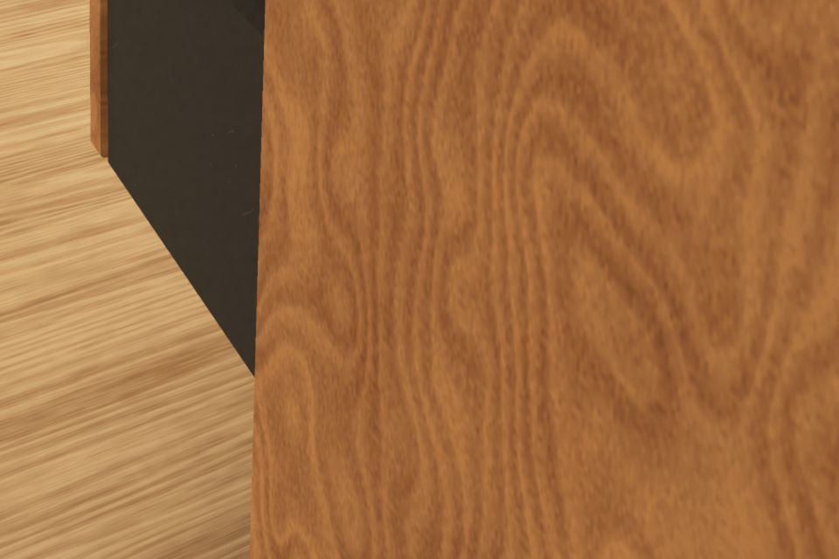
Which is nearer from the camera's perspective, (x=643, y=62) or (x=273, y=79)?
(x=643, y=62)

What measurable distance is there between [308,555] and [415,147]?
10.4cm

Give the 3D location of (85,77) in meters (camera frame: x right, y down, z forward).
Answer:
(-0.155, -0.094, 0.963)

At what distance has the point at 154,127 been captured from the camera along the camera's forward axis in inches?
20.15

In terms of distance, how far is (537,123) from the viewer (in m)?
0.274

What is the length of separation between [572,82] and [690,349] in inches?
1.65

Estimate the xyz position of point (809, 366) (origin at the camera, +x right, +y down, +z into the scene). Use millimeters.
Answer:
(40, 9, 216)

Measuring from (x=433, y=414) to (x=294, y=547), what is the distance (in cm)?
8.7

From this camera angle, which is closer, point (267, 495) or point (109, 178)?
point (267, 495)

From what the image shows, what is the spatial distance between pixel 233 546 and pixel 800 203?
396mm

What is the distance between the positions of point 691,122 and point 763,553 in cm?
4.9

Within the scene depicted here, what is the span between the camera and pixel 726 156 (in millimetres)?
228

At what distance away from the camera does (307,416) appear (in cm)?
38.1

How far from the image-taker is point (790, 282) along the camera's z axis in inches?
8.57

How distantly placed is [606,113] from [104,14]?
0.315m

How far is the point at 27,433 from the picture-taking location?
2.114 feet

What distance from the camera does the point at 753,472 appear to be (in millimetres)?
229

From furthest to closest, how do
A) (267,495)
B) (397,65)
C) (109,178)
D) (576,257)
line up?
(109,178)
(267,495)
(397,65)
(576,257)

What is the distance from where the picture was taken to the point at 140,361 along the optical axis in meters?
0.695

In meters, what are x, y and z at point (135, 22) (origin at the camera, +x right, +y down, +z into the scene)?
(-0.071, -0.064, 0.520)

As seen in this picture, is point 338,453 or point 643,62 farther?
point 338,453

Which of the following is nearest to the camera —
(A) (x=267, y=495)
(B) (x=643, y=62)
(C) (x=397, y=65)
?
(B) (x=643, y=62)

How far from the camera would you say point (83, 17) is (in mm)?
1049
